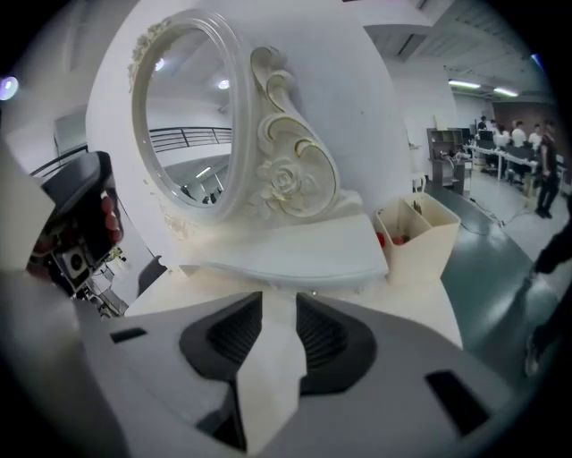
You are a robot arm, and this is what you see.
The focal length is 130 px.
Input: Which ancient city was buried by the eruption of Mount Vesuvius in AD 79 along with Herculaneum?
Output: Pompeii
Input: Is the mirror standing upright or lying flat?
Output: Standing upright
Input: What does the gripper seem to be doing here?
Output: Working at a dressing table
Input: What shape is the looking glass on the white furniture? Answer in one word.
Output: Oval
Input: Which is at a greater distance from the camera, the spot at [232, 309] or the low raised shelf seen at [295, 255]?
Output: The low raised shelf seen at [295, 255], it's more distant.
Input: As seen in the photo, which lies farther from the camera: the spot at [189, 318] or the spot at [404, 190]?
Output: The spot at [404, 190], I'd say.
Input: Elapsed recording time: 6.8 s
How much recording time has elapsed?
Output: 6.8 seconds
